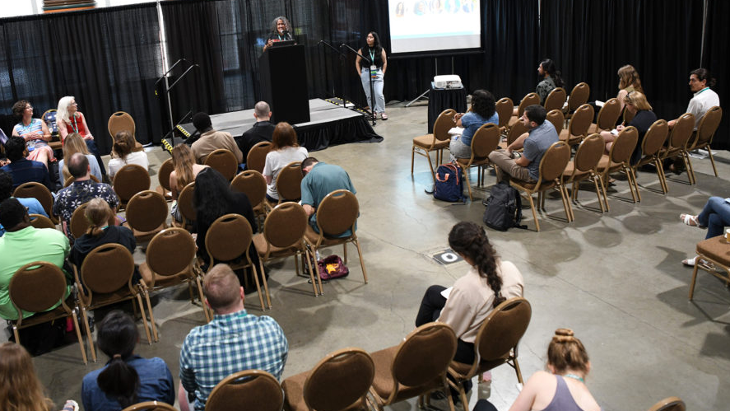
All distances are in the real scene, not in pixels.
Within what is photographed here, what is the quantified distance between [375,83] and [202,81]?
118 inches

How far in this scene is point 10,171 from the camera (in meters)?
6.98

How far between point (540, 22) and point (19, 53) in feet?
28.1

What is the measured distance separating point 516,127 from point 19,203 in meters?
5.46

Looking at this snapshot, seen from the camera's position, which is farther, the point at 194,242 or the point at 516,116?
the point at 516,116

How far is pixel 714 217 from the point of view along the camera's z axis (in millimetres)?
5473

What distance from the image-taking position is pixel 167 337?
5144 mm

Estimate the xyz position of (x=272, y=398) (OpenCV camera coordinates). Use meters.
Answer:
(-0.44, 0.92, 3.18)

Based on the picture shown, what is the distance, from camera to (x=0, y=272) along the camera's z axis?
4.64 m

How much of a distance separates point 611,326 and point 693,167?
13.8ft

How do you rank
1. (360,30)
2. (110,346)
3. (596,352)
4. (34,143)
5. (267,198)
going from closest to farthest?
(110,346) < (596,352) < (267,198) < (34,143) < (360,30)

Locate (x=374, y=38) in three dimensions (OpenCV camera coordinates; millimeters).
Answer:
(173, -2924, 11575)

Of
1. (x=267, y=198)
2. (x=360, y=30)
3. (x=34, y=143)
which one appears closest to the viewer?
(x=267, y=198)

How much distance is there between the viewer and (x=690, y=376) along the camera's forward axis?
169 inches

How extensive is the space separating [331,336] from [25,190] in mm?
3540

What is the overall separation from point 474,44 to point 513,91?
119 centimetres

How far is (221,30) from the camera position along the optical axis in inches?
449

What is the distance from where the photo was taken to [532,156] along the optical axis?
666 centimetres

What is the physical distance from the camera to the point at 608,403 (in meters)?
4.05

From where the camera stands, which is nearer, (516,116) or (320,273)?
(320,273)

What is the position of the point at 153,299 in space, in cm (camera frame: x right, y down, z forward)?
(-184, 82, 578)

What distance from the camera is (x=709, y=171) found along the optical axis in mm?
8031

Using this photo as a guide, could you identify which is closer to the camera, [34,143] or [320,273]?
[320,273]
